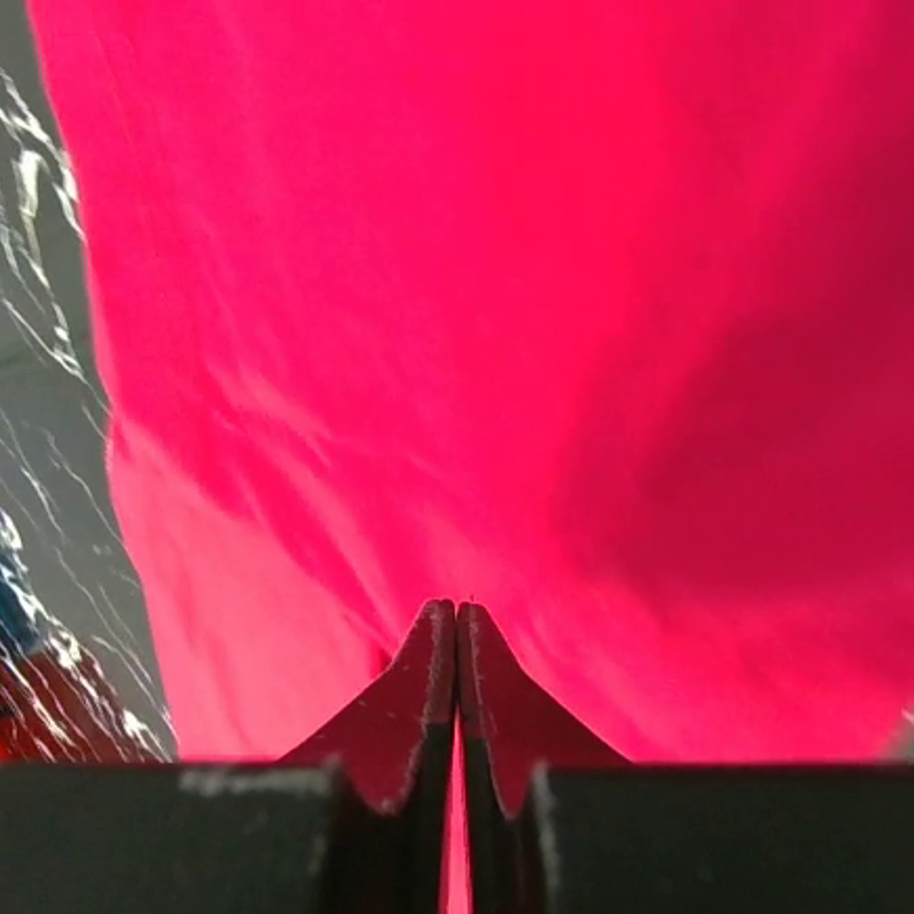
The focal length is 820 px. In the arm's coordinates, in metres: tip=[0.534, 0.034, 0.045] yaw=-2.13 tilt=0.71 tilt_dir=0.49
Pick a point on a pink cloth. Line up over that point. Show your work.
Pink cloth: at (682, 334)
Spot straight below the gripper: (548, 542)
Gap right in the image ≈ 0.024 m
Gap up in the image ≈ 0.049 m
Image right, in the arm's axes = (cos(yaw), sin(yaw)) = (cos(-2.13), sin(-2.13)) = (-0.531, -0.848)
Image up, in the arm's axes = (-sin(yaw), cos(yaw)) = (0.848, -0.531)
Move = gap right · image right + gap up · image up = 0.024 · (-0.531, -0.848) + 0.049 · (0.848, -0.531) = (0.029, -0.046) m
Target = tip + move = (0.534, 0.034) + (0.029, -0.046) = (0.563, -0.012) m
Distance to move = √(0.029² + (-0.046)²) = 0.054 m
Lined up before the move (within 0.02 m)? 0.054 ≥ 0.02, so no
